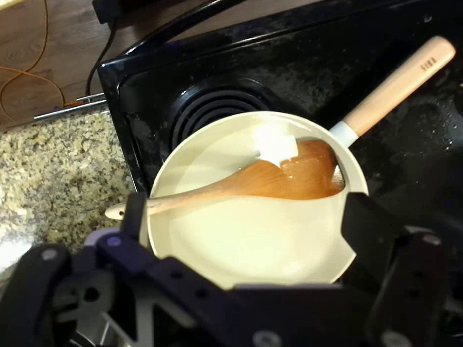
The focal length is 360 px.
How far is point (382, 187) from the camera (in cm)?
52.1
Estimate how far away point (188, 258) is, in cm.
53.9
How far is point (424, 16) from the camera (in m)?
0.447
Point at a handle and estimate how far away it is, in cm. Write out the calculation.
Location: (434, 54)
Endpoints: (384, 81), (402, 101)
Size in the image = √((402 - 384)² + (101 - 81)²) = 27 px
True size ≈ 3.1 cm
Distance = focal length × true size / size in the image = 360 × 3.1 / 27 = 41.3 cm
